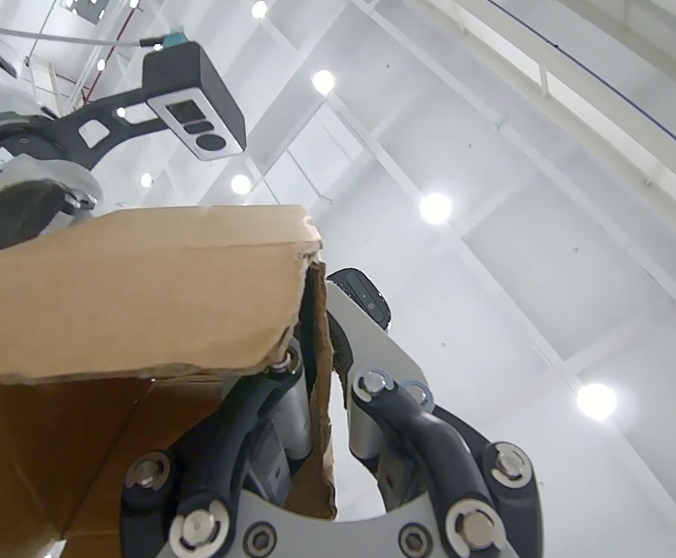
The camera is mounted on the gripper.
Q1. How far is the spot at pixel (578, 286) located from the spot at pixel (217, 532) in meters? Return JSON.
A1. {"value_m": 5.17}

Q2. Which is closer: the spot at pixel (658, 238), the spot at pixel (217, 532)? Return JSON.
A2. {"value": "spot at pixel (217, 532)"}

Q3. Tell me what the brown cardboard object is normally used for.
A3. It is normally used for storing, packing or shipping items.

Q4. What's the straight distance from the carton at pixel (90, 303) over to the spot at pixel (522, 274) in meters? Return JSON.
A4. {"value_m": 5.16}

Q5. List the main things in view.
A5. Cardboard box, robot gripper, another robot arm, camera-like device, ceiling lights, ceiling beams

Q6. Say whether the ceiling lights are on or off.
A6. The ceiling lights are on.

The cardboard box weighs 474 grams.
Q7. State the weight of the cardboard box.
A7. The cardboard box weighs 474 grams.

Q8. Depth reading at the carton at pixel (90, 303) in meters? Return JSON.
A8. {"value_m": 0.08}

